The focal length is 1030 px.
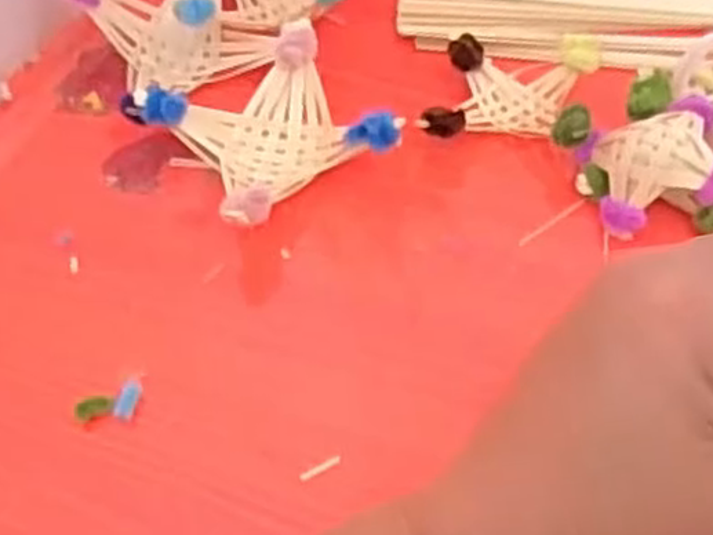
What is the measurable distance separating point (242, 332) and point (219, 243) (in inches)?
2.04

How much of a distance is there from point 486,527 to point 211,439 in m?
0.15

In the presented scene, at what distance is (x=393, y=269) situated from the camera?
407mm

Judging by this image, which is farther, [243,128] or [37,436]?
[243,128]

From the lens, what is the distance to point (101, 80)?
49.4 cm

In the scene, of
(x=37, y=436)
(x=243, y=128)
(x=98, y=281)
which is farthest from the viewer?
(x=243, y=128)

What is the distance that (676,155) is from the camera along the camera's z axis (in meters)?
0.40

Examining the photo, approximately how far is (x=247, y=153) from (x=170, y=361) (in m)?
0.11

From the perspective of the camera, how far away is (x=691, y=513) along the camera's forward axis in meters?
0.21

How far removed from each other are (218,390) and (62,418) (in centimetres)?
5.5

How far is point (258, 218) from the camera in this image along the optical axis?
1.306 ft

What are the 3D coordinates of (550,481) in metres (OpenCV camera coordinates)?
(0.041, 0.045, 0.215)

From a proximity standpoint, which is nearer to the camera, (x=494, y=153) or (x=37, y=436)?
(x=37, y=436)

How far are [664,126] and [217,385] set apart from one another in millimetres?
198

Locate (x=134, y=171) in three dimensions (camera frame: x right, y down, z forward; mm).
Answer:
(-96, -41, 452)

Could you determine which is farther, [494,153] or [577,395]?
[494,153]

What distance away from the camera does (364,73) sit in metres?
0.49

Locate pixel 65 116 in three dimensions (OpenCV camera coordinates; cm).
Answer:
(-13.4, -6.9, 48.1)

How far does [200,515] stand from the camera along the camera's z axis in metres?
0.34

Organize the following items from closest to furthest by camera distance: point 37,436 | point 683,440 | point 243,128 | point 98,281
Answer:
point 683,440, point 37,436, point 98,281, point 243,128

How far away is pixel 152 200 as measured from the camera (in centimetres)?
44.2

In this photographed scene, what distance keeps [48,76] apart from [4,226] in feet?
0.33

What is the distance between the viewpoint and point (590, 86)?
0.45 meters
